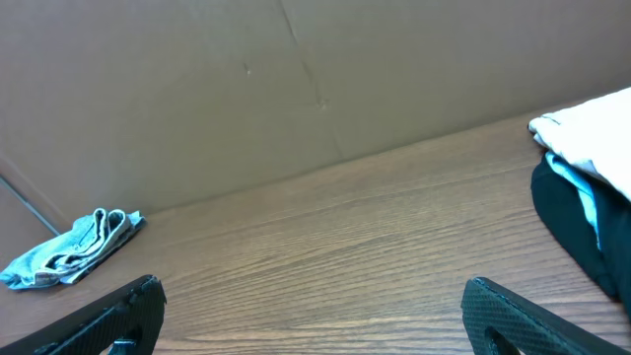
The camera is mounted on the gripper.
the spot at 606,66 rearward offset from the spot at 544,142 ... 98 millimeters
the spot at 132,24 z distance from camera ... 553 millimeters
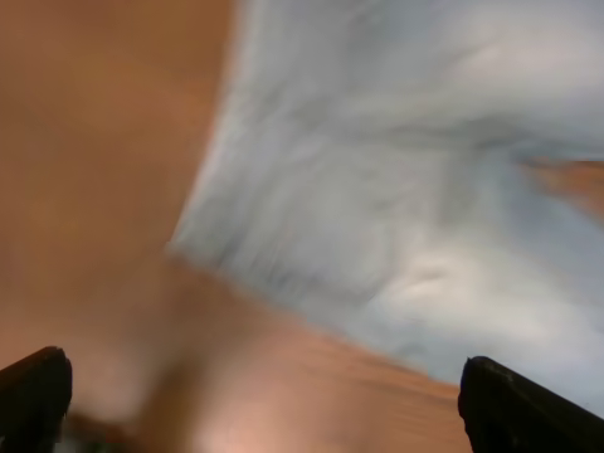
the spot at 454,66 rearward offset from the spot at 18,257 ... 69 millimeters
the spot at 180,308 z distance from camera ... 409 millimeters
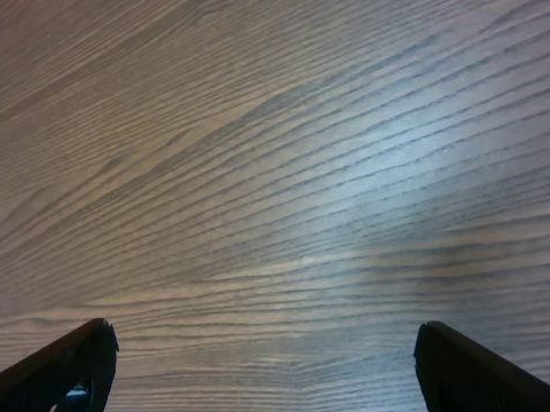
the spot at 352,26 z distance from camera ... 252 millimeters
